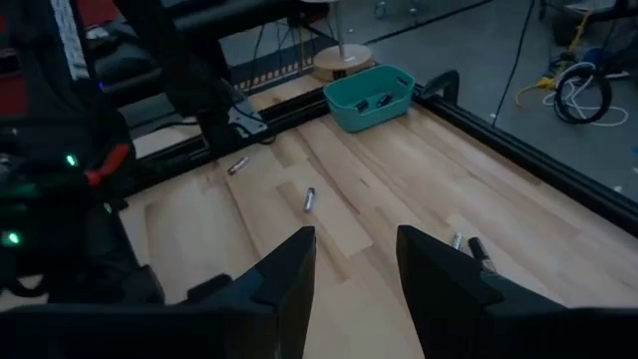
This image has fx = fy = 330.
the small teal plastic tray at <382, 80> width across (cm) = 16.4
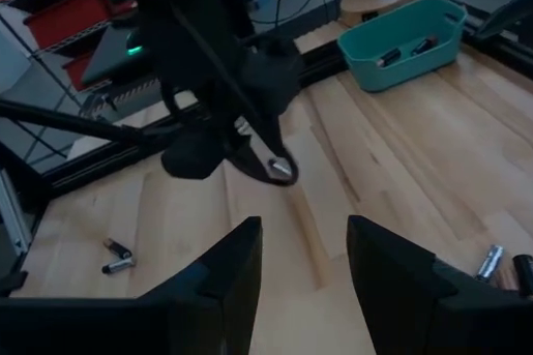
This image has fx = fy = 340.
the teal tray at <430, 17> width across (cm) = 15.5
